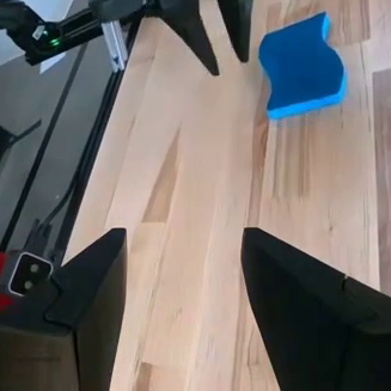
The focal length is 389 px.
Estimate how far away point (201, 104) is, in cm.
43.8
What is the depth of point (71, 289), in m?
0.069
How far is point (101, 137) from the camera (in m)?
0.522
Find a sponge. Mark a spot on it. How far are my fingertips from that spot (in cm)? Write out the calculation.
Where the fingertips would meet: at (190, 244), depth ≈ 10.9 cm
Sponge: at (303, 62), depth ≈ 36.3 cm
Forward = object depth - fingertip depth = 36.3 - 10.9 = 25.4 cm
Right of the fingertips ≈ 13.0 cm
Down from the fingertips ≈ -12.7 cm
Distance = √(forward² + right² + down²) = √(25.4² + 13.0² + (-12.7)²) = 31.2 cm
